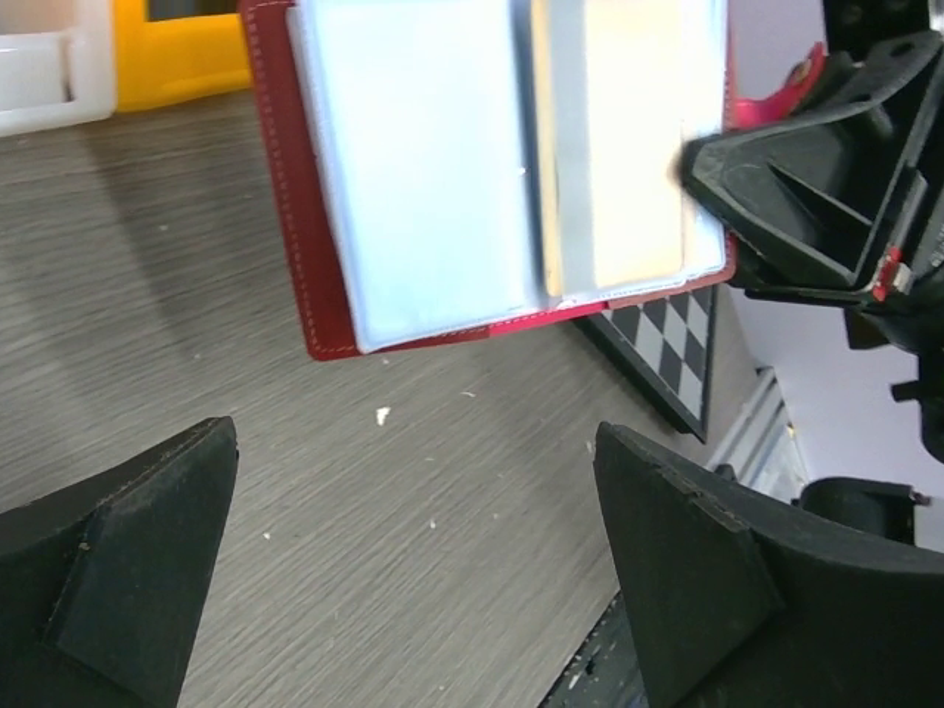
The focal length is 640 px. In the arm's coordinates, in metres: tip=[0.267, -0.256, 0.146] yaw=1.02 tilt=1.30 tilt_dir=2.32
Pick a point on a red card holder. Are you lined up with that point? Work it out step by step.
Red card holder: at (322, 303)
Going straight down, the gripper lands at: (178, 483)
Offset right in the image ~ -0.004 m
Offset up in the image ~ 0.042 m
Image right, in the arm's axes = (cos(yaw), sin(yaw)) = (cos(1.02), sin(1.02)) = (0.523, 0.852)
Image up, in the arm's axes = (-sin(yaw), cos(yaw)) = (-0.852, 0.523)
Move = offset right * image right + offset up * image up = -0.004 * (0.523, 0.852) + 0.042 * (-0.852, 0.523) = (-0.038, 0.019) m
Target = tip + move = (0.267, -0.256) + (-0.038, 0.019) = (0.229, -0.237) m
Length of the move = sqrt((-0.038)**2 + 0.019**2) = 0.042 m
Lined up (within 0.02 m)? 0.042 >= 0.02, so no
